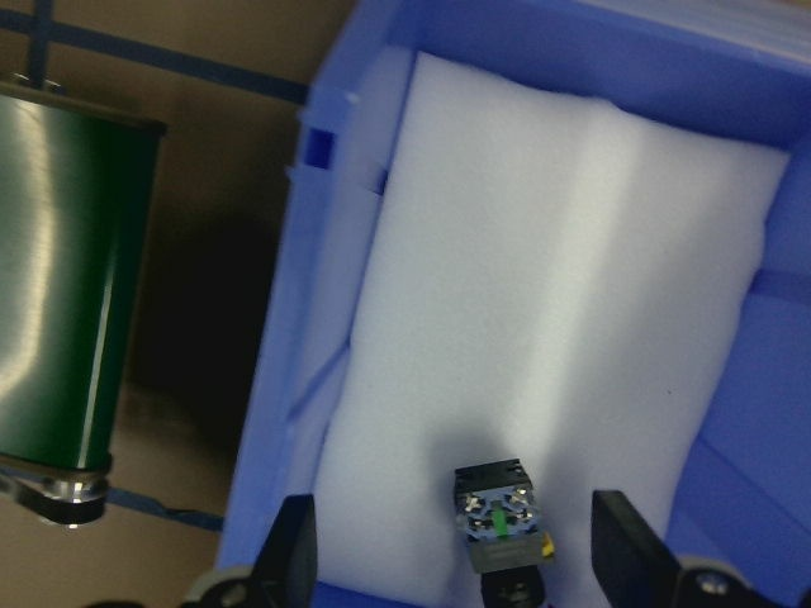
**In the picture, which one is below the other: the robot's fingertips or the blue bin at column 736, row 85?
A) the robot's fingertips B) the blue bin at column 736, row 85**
A)

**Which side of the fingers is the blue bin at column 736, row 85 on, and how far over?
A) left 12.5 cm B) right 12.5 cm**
B)

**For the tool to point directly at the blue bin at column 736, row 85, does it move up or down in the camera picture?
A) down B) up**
B)

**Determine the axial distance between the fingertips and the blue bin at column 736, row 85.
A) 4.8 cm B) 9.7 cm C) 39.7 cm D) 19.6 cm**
B)

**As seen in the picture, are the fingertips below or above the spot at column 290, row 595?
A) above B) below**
A)

